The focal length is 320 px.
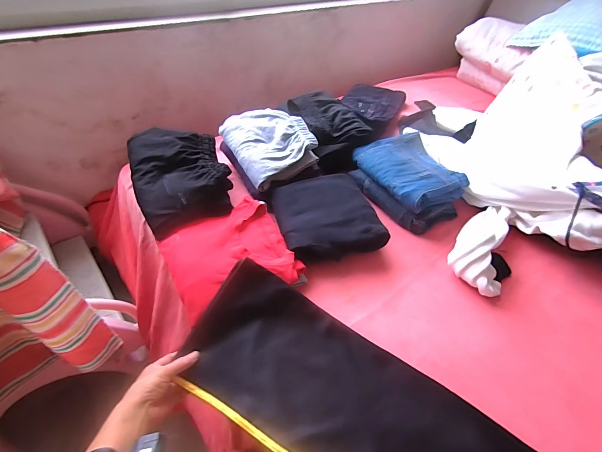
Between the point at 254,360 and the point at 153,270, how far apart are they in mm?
358

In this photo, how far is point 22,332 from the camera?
58.3 cm

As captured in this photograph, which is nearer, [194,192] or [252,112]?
[194,192]

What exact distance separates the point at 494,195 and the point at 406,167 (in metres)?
0.210

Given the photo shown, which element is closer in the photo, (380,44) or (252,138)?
(252,138)

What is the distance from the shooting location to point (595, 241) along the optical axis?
65.1 cm

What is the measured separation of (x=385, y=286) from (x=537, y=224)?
0.382 meters

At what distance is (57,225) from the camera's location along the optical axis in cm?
90.6

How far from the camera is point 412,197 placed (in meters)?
0.693

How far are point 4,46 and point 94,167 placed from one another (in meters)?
0.342

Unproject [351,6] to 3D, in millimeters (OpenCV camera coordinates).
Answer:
(181, -792, 1163)

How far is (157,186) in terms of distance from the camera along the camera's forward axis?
666 mm

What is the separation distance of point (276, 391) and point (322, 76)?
43.28 inches

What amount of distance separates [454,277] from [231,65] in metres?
0.870

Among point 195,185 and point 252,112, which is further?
point 252,112

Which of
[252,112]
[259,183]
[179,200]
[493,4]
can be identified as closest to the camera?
[179,200]

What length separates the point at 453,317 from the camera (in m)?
0.599

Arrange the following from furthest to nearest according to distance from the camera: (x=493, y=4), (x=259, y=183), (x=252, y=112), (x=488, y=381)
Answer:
1. (x=493, y=4)
2. (x=252, y=112)
3. (x=259, y=183)
4. (x=488, y=381)

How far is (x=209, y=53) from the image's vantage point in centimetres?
94.3

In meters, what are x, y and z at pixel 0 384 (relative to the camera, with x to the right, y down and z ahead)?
(-0.544, 0.287, 0.586)

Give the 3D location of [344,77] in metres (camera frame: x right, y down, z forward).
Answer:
(0.171, -0.585, 1.270)

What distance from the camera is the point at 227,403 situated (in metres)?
0.501

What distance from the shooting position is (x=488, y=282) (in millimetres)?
632
